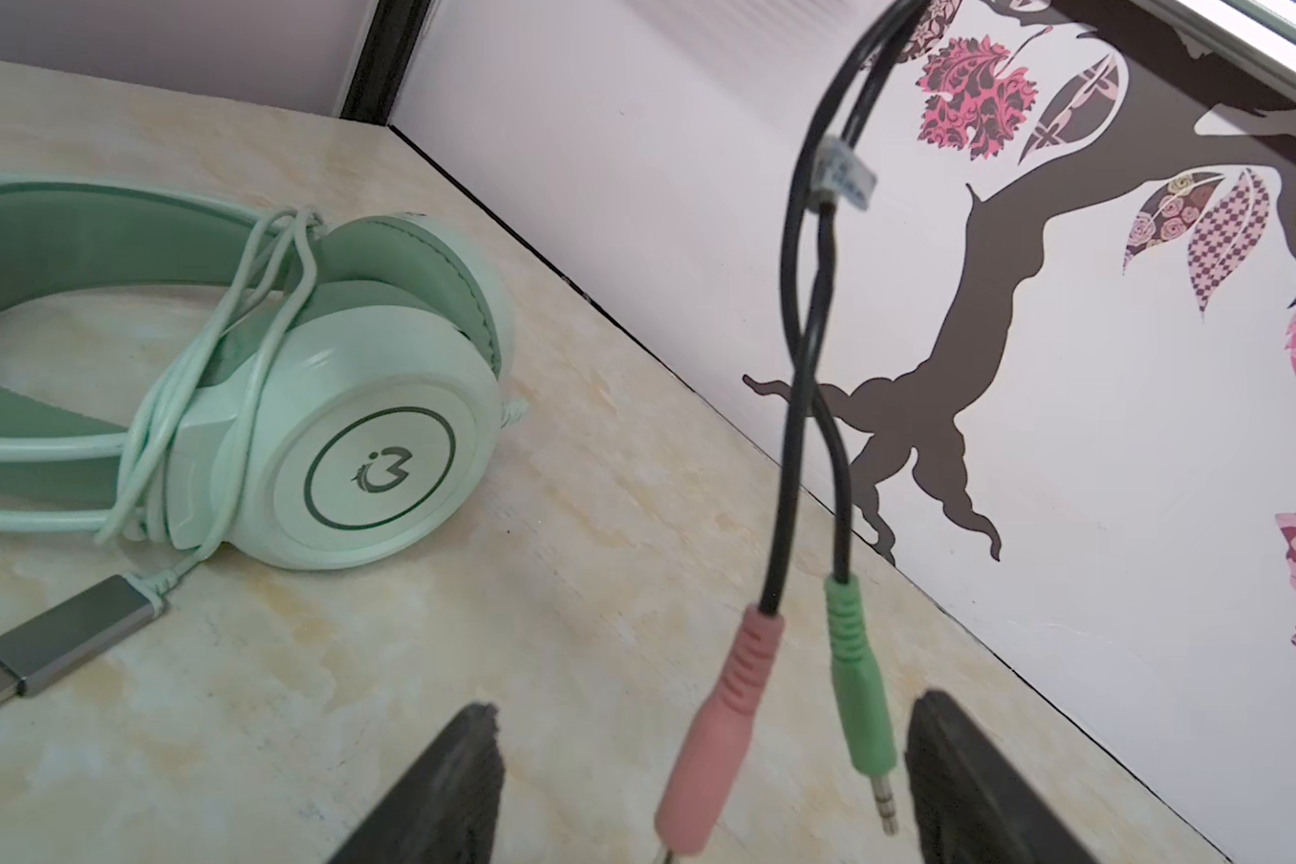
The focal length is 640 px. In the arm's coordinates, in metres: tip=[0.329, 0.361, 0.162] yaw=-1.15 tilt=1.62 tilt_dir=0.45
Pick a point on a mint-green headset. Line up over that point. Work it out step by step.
Mint-green headset: at (367, 464)
Where the gripper would land: below the picture
Error right in the picture ≈ -0.079 m
Error up in the picture ≈ 0.126 m
Picture right, in the arm's axes = (cos(yaw), sin(yaw)) = (cos(-1.15), sin(-1.15)) = (0.408, -0.913)
Picture up, in the arm's axes = (-sin(yaw), cos(yaw)) = (0.913, 0.408)
Move = error right * picture right + error up * picture up = -0.079 * (0.408, -0.913) + 0.126 * (0.913, 0.408) = (0.083, 0.124) m
Goal = tip + move = (0.329, 0.361) + (0.083, 0.124) = (0.412, 0.485) m
Distance to move = sqrt(0.083^2 + 0.124^2) = 0.149 m
Lined up before moving (within 0.02 m)? 0.149 >= 0.02, so no
